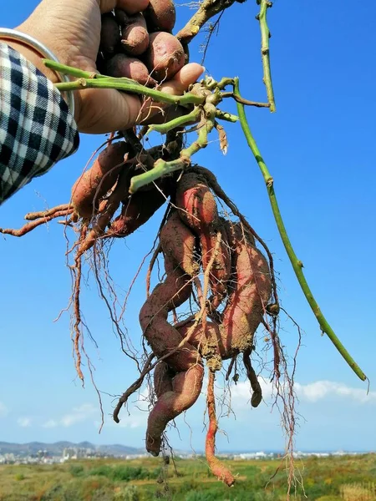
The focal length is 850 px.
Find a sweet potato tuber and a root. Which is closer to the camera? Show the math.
Sweet potato tuber: pixel (176, 361), depth ~ 69.5 cm
Root: pixel (78, 308), depth ~ 78.3 cm
Depths: 69.5 < 78.3
Answer: sweet potato tuber
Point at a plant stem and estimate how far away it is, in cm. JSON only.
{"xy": [289, 246], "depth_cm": 63.1}
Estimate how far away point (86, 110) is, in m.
0.628
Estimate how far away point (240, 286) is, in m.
0.717
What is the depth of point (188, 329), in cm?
70.4
